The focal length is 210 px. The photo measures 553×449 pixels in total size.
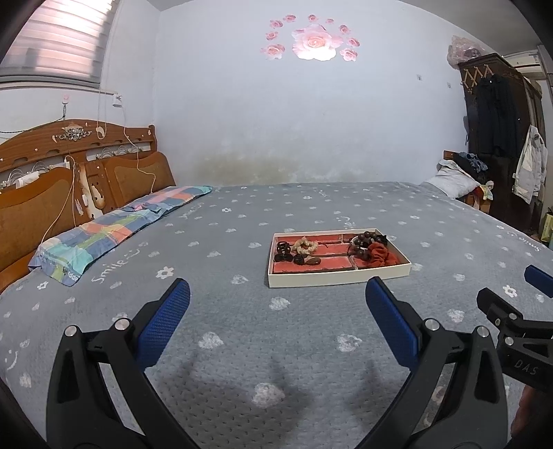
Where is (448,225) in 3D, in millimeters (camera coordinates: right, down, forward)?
(711, 21, 669)

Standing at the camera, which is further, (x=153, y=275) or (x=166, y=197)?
(x=166, y=197)

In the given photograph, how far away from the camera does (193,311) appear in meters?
0.359

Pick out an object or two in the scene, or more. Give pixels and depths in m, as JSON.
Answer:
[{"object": "tray", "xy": [338, 279], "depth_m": 0.425}]

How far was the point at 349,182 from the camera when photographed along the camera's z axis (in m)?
1.626

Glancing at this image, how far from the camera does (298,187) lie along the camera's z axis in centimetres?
156.2

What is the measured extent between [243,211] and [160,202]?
48.7cm

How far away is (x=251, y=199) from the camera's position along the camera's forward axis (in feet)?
4.153

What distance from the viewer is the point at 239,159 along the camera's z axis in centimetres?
167.3

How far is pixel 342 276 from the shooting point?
1.388 feet

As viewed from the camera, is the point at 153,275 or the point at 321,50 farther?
the point at 321,50

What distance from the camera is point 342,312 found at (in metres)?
0.346

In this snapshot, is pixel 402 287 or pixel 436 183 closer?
pixel 402 287

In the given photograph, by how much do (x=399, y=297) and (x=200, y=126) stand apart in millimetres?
1784

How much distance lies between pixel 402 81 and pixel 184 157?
2.067 meters

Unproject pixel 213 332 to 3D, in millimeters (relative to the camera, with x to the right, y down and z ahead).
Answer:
(-105, 186, 309)

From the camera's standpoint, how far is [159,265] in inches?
20.97

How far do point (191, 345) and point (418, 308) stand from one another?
40.0 cm
